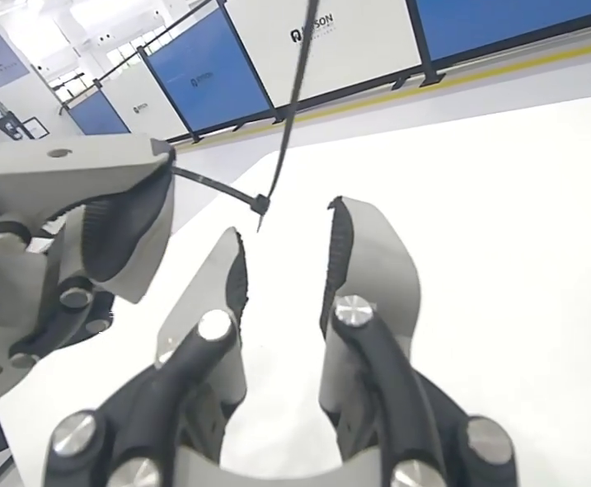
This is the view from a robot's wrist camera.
Query: Estimate depth: the surface at (165, 119). (in metres)
Result: 3.90
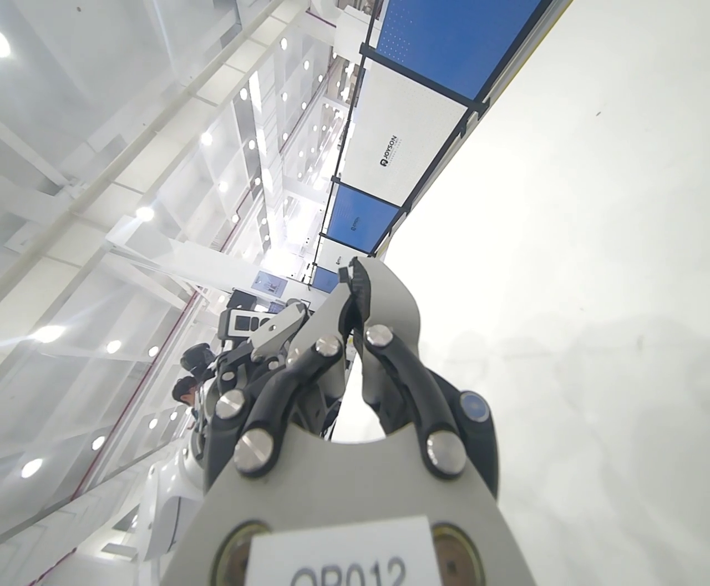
Query: Estimate depth: the surface at (386, 113). (in metres)
Result: 2.25
